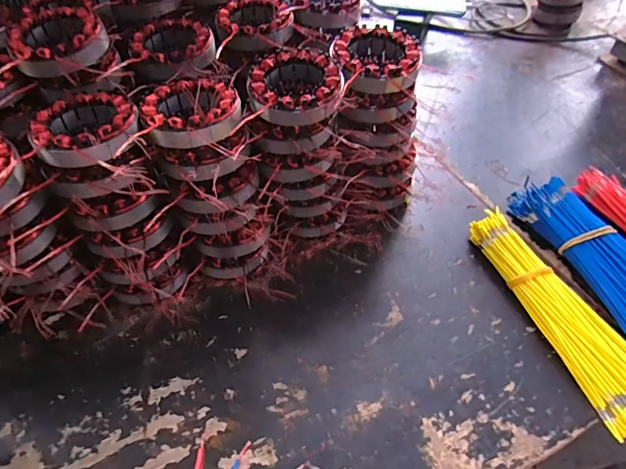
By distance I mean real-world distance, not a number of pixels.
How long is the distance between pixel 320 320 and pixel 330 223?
0.385 feet

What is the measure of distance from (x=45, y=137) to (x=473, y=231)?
437 millimetres

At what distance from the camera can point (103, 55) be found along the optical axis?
0.419 m

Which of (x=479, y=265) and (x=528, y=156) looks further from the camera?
(x=528, y=156)

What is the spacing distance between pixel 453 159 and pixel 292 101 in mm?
318

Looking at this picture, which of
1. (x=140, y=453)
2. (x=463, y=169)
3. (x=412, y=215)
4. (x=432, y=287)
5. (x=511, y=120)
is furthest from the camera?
(x=511, y=120)

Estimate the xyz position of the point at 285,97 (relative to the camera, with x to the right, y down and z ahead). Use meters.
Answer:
(-0.025, -0.119, 0.376)

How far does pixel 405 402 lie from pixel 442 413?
3.2 centimetres

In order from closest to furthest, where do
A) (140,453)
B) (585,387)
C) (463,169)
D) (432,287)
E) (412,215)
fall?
(140,453) → (585,387) → (432,287) → (412,215) → (463,169)

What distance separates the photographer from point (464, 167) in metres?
0.603

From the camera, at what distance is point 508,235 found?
48.9 centimetres

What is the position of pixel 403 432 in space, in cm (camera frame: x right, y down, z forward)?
(7.7, 16.9, 37.3)

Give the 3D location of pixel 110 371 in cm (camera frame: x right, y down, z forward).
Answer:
(-19.3, 13.0, 40.3)

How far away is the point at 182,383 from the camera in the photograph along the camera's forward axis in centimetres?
39.7

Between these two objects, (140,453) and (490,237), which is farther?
(490,237)

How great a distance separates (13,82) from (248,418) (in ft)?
1.248

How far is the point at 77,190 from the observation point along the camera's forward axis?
1.161ft

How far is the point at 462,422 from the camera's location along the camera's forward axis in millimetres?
381

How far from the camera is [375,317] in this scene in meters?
0.450

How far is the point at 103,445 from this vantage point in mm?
357

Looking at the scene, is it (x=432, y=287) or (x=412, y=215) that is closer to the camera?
(x=432, y=287)

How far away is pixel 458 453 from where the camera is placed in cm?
36.3

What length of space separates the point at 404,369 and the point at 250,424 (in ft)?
0.492
